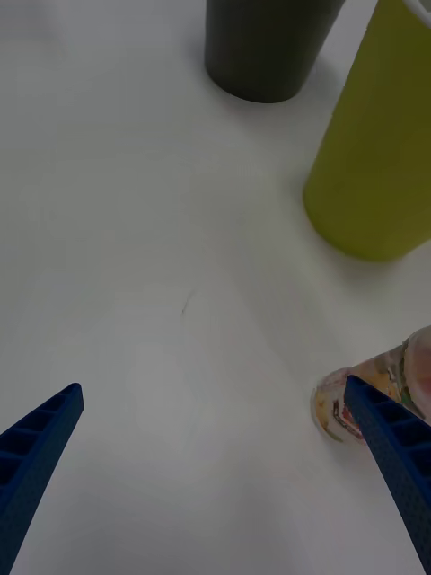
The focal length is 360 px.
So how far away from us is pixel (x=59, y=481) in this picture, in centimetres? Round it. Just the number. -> 25
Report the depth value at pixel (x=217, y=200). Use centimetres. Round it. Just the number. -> 41
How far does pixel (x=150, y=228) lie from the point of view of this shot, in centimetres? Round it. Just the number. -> 37
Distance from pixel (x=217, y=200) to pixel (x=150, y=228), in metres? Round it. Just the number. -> 0.09
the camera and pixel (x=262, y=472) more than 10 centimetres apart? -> yes
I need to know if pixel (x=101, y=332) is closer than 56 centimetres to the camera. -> yes
